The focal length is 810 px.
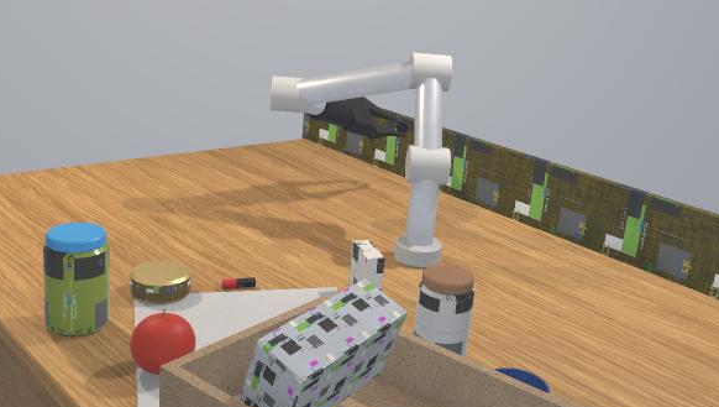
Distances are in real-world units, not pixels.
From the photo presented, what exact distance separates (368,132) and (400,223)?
19.0 cm

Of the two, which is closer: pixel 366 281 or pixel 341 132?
pixel 366 281

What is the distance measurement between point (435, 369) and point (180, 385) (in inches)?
11.47

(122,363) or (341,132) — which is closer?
(122,363)

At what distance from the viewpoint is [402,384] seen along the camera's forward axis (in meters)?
0.99

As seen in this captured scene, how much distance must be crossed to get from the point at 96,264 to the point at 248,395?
0.33 m

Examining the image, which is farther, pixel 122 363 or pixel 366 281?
pixel 122 363

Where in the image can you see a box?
(323, 356)

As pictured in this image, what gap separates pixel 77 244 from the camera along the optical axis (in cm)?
102.3

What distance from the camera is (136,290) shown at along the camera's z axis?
1163mm

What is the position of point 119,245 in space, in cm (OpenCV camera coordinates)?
(-39.8, 6.9, 136.1)

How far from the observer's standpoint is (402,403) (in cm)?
96.5

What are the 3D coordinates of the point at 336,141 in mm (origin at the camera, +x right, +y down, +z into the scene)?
(-58, -158, 2054)

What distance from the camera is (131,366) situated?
39.64 inches

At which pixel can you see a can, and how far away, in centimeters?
[159, 282], 115.4 centimeters

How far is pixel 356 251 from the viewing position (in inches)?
48.18

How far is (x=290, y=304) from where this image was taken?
1.20 meters

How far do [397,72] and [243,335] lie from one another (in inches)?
24.20

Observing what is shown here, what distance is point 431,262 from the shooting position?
137.5 cm

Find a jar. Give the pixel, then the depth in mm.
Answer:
(445, 307), 1003 mm
